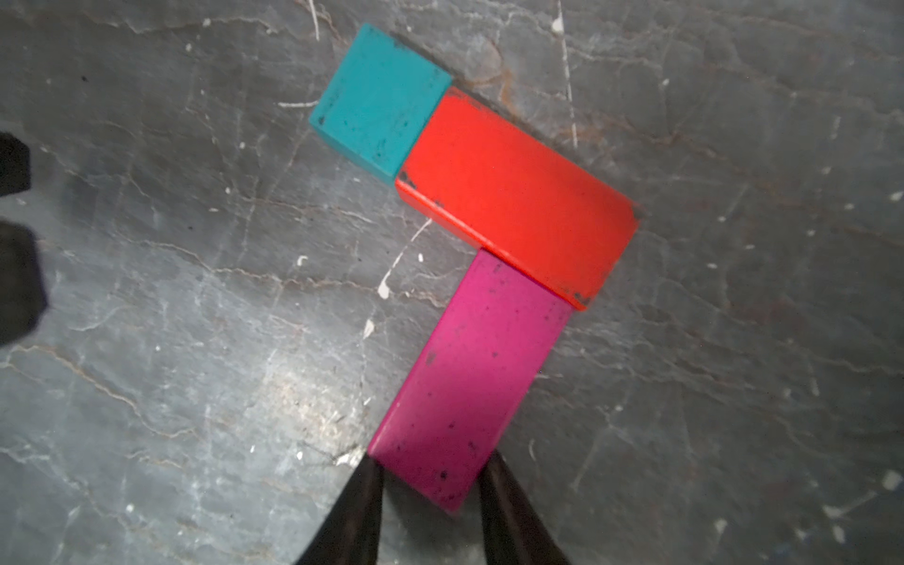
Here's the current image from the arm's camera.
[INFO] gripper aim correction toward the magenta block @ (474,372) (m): 0.01 to the right, 0.03 up
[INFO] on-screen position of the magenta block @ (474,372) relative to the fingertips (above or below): above
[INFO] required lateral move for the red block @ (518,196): right
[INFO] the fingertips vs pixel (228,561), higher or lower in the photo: higher
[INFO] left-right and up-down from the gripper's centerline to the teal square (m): 0.02 to the left, 0.09 up
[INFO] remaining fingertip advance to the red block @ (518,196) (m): 0.02
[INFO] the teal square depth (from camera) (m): 0.08
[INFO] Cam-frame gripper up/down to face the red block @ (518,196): up
